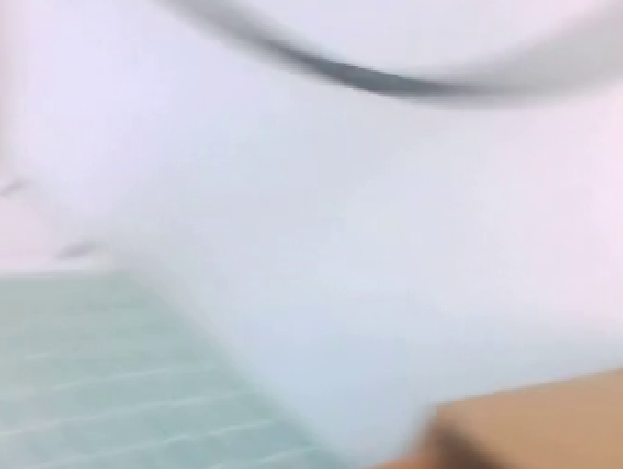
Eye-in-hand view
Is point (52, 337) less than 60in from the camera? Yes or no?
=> Yes
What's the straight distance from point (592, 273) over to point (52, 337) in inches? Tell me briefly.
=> Going straight from point (592, 273) to point (52, 337) covers 14.2in.
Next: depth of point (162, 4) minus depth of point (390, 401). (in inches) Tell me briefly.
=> Point (162, 4) sits deeper in the scene than point (390, 401), by 4.8in.
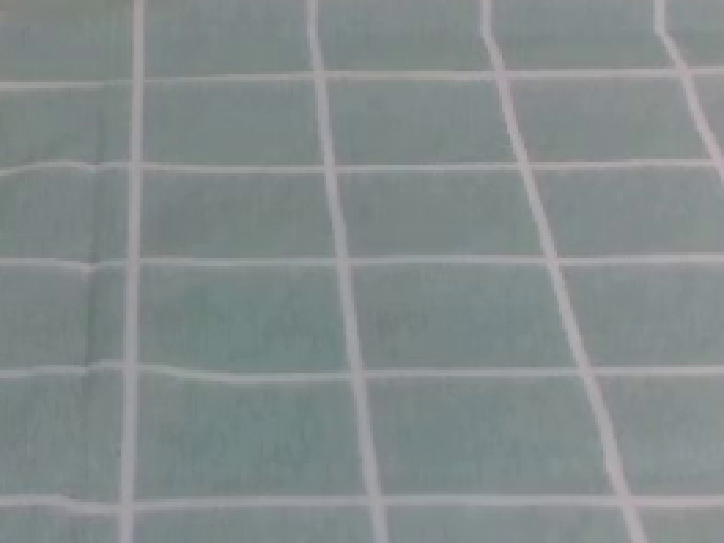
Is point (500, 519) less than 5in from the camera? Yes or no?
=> No
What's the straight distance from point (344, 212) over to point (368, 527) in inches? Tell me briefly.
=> Going straight from point (344, 212) to point (368, 527) covers 4.1in.
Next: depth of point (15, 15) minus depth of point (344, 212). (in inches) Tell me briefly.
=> Point (15, 15) sits deeper in the scene than point (344, 212), by 2.7in.
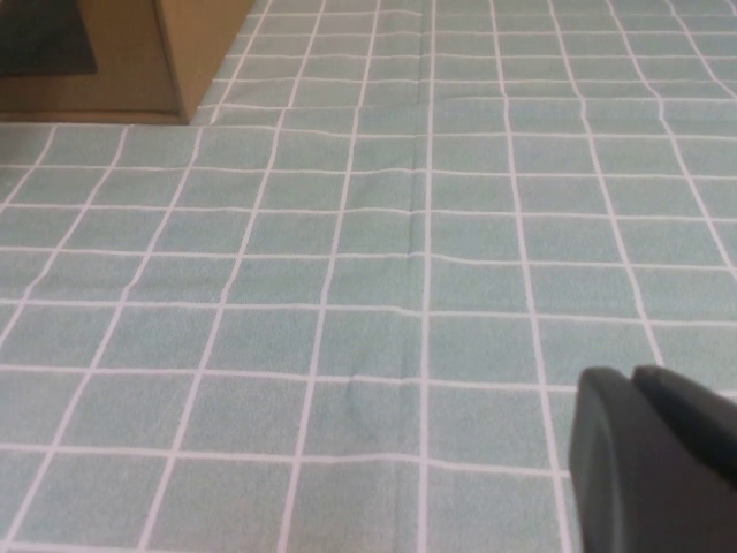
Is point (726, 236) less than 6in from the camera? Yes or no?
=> No
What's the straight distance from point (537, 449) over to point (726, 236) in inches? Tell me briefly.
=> Going straight from point (537, 449) to point (726, 236) covers 6.7in.
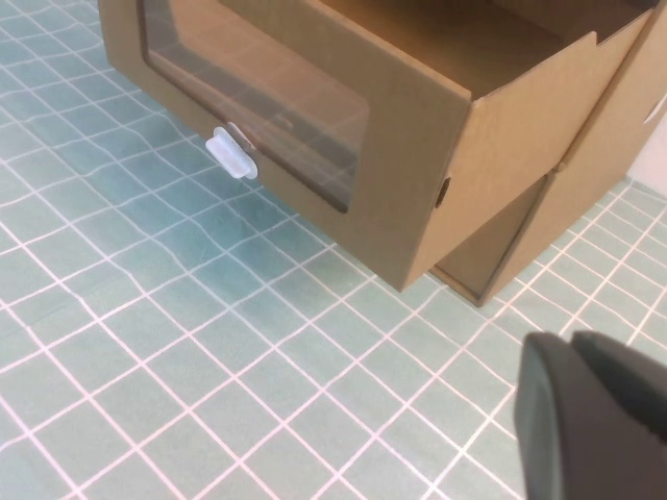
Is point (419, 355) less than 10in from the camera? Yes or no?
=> No
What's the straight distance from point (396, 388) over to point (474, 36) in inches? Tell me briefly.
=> Going straight from point (396, 388) to point (474, 36) covers 11.6in.
